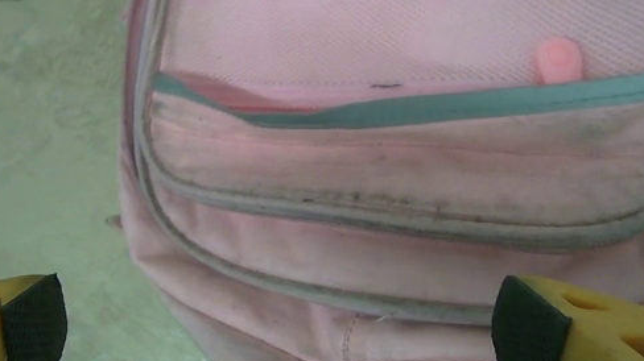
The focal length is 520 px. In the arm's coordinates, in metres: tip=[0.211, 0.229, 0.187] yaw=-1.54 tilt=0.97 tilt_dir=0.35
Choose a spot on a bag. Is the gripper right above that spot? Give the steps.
Bag: pixel (411, 90)
Spot straight below the gripper: (392, 323)
Offset right in the image ≈ 0.015 m
Offset up in the image ≈ 0.077 m
Image right, in the arm's axes = (cos(yaw), sin(yaw)) = (cos(-1.54), sin(-1.54)) = (0.031, -1.000)
Image up, in the arm's axes = (-sin(yaw), cos(yaw)) = (1.000, 0.031)
Move = offset right × image right + offset up × image up = 0.015 × (0.031, -1.000) + 0.077 × (1.000, 0.031) = (0.077, -0.013) m
New position = tip + move = (0.211, 0.229) + (0.077, -0.013) = (0.288, 0.216) m
Distance to move = √(0.077² + (-0.013)²) = 0.078 m
Lined up (within 0.02 m)? 0.078 ≥ 0.02, so no
